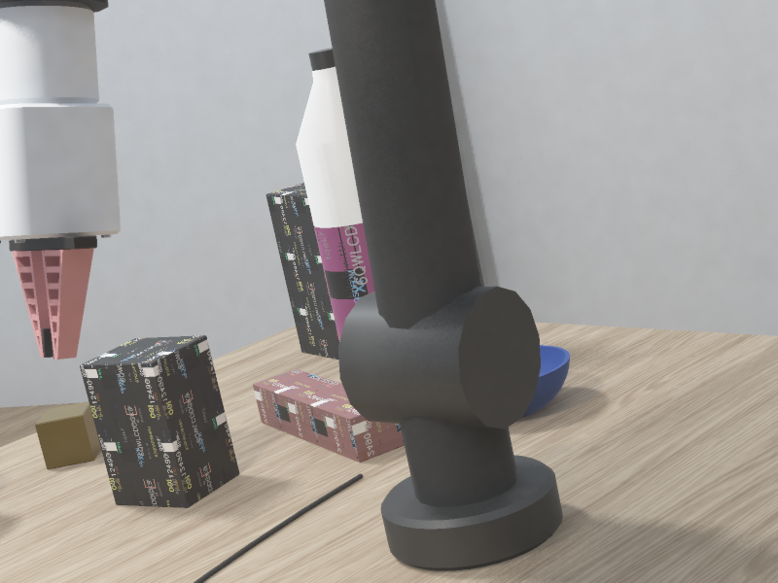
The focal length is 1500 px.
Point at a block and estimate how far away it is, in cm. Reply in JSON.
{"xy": [68, 435], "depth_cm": 134.4}
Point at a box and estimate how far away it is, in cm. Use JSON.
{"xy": [323, 416], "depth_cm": 123.0}
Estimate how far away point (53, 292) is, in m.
0.73
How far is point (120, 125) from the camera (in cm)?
478.3
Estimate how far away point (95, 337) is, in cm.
507.7
